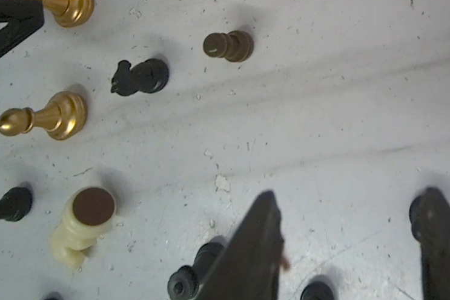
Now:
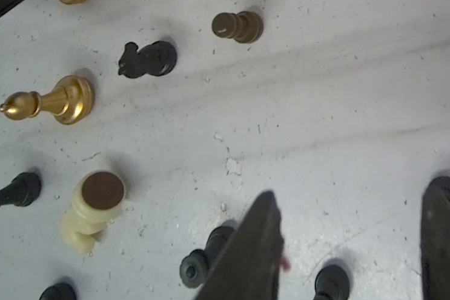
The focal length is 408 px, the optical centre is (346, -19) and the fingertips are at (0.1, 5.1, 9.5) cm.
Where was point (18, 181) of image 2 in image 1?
[9, 196]
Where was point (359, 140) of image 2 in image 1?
[345, 158]
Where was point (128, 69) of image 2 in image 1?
[120, 86]
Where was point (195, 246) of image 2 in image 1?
[183, 262]
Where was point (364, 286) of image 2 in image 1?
out of view
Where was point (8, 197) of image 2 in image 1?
out of view
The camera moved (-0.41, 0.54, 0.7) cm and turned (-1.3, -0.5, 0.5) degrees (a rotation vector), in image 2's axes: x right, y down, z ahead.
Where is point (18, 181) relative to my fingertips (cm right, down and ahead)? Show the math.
Match in image 1: (9, 196)
Lens distortion: small
With the camera's turn undone = (9, 196) rotated by (1.3, 0.5, -0.5) degrees = (21, 186)
Parallax in y = 186 − 181 = 5 px, too small to triangulate
Depth ≈ 22.9 cm
Right of the camera ≈ -18.5 cm
Down from the camera ≈ 10.5 cm
From the fingertips = (right, down, depth) − fingertips = (-18.5, 10.5, 22.9) − (0.1, 5.1, 9.5) = (-18.6, 5.4, 13.4) cm
Between the fingers? no
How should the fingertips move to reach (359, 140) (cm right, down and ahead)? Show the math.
Match in image 1: (345, 158)
Lens distortion: small
With the camera's turn undone = (345, 158) rotated by (1.3, 0.5, -0.5) degrees = (350, 147)
Parallax in x = 350 − 359 = -9 px, too small to triangulate
Depth ≈ 18.7 cm
Right of the camera ≈ 0.6 cm
Down from the camera ≈ 6.8 cm
From the fingertips = (right, down, depth) − fingertips = (0.6, 6.8, 18.7) − (0.1, 5.1, 9.5) = (0.5, 1.7, 9.2) cm
Between the fingers? no
